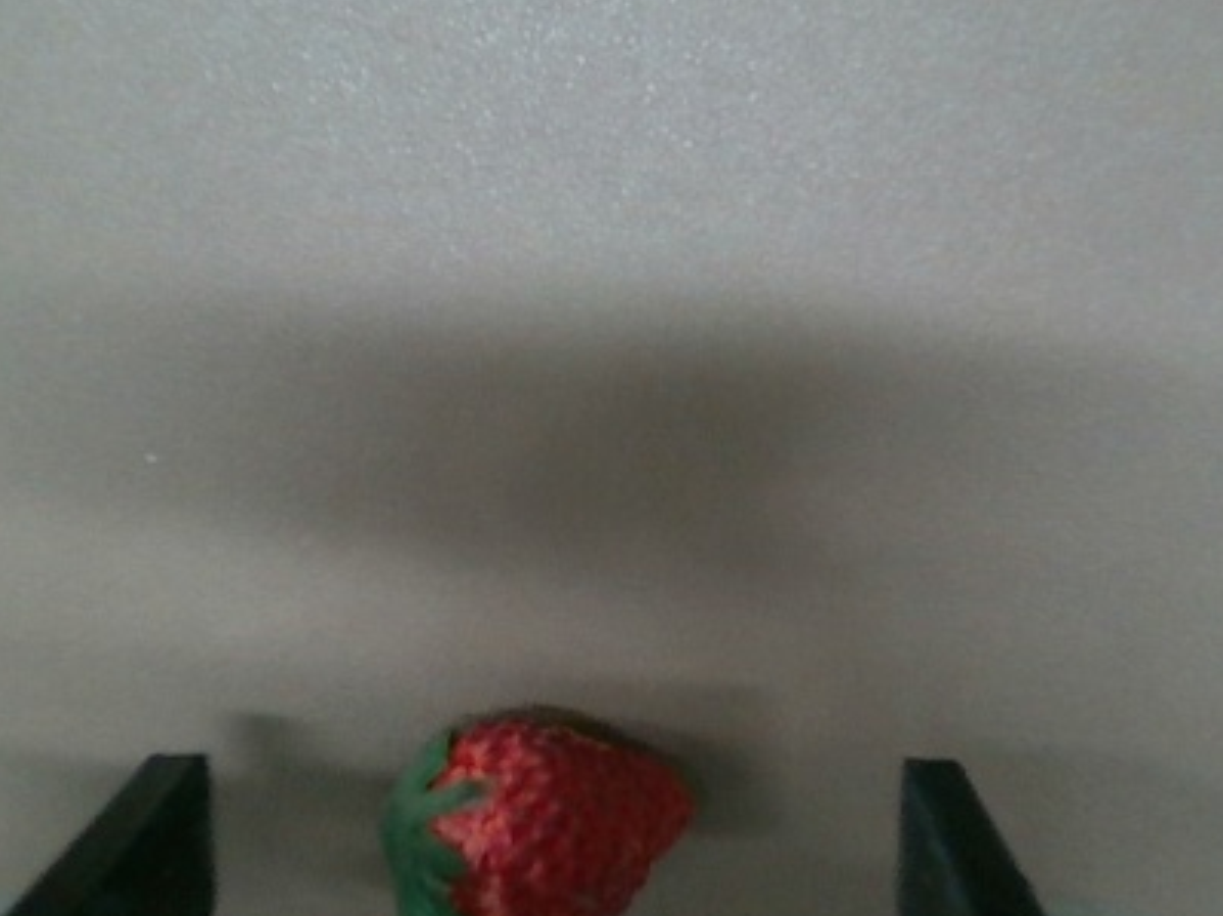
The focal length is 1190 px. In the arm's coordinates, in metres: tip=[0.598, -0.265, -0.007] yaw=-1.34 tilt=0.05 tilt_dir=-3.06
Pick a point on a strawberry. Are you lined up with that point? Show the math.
Strawberry: pixel (531, 822)
Spot straight below the gripper: (557, 786)
Gap right in the picture: about -0.002 m
Gap up in the picture: about 0.007 m (measured in the arm's xy plane; from this camera angle, the point appears below the landing spot)
Picture right, in the arm's axes = (cos(yaw), sin(yaw)) = (cos(-1.34), sin(-1.34)) = (0.229, -0.973)
Picture up, in the arm's axes = (-sin(yaw), cos(yaw)) = (0.973, 0.229)
Move = gap right * picture right + gap up * picture up = -0.002 * (0.229, -0.973) + 0.007 * (0.973, 0.229) = (0.006, 0.004) m
New position = tip + move = (0.598, -0.265) + (0.006, 0.004) = (0.604, -0.261) m
Length of the move = sqrt(0.006^2 + 0.004^2) = 0.007 m
Lined up (within 0.02 m)? 0.007 < 0.02, so yes
